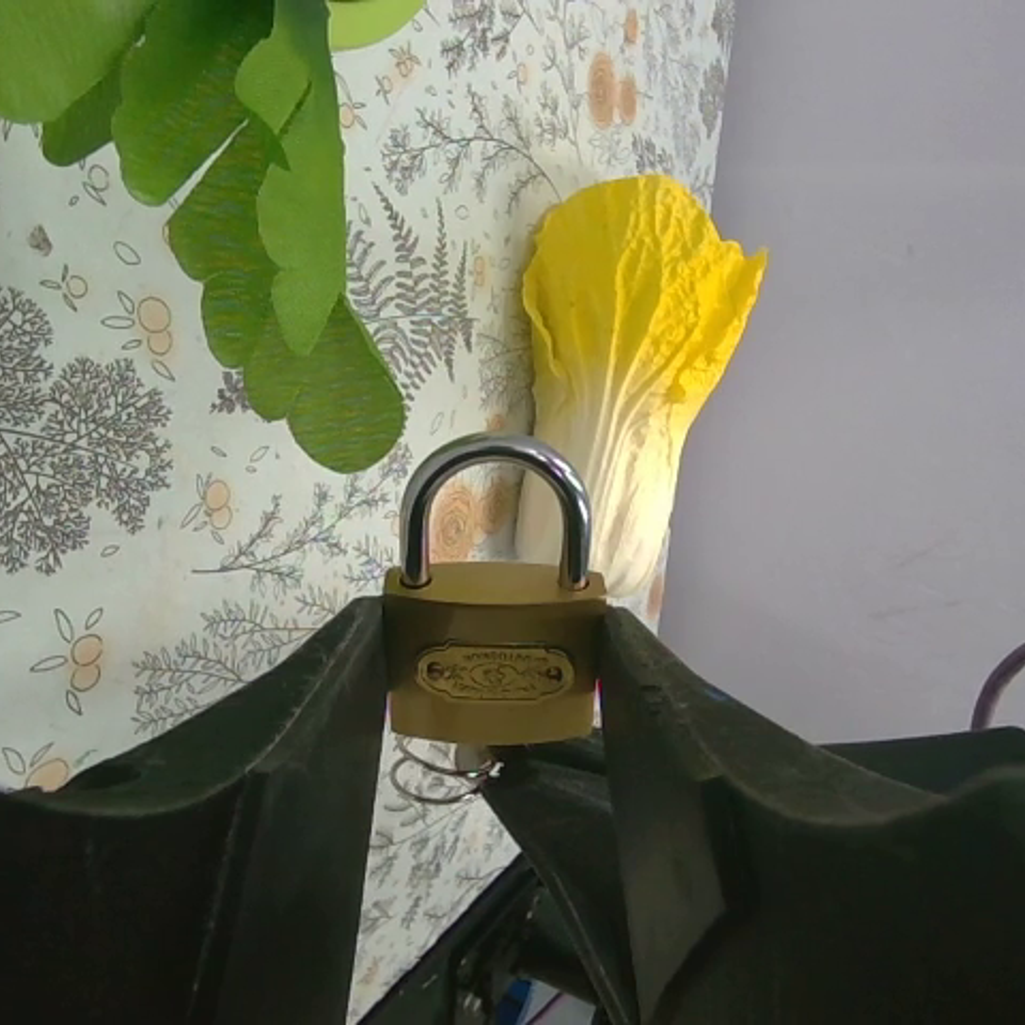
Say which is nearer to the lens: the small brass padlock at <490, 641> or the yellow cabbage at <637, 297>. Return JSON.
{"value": "small brass padlock"}
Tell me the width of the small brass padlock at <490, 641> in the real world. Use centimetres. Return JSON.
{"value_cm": 3.5}
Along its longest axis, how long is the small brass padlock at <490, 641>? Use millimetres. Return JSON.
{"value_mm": 50}
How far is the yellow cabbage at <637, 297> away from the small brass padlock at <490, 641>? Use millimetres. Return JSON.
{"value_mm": 289}
